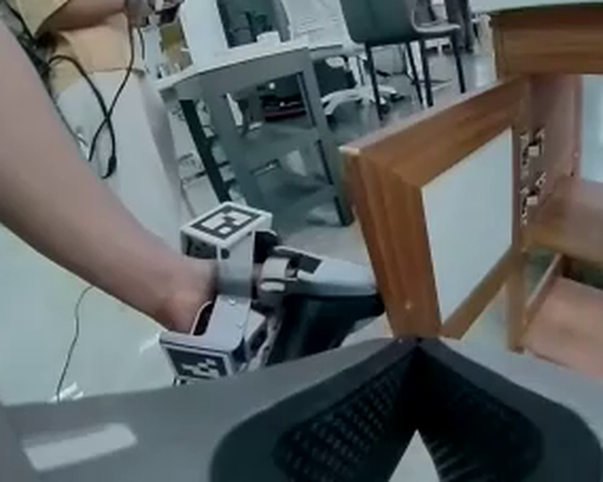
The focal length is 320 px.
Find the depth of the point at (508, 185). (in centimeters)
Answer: 32 cm
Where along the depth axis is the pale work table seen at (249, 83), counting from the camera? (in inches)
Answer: 37 in
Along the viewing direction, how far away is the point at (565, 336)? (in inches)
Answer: 20 in
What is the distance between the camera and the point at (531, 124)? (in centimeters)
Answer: 32 cm
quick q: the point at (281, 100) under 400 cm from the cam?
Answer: yes
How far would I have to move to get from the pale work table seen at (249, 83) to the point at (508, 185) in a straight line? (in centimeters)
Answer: 86 cm
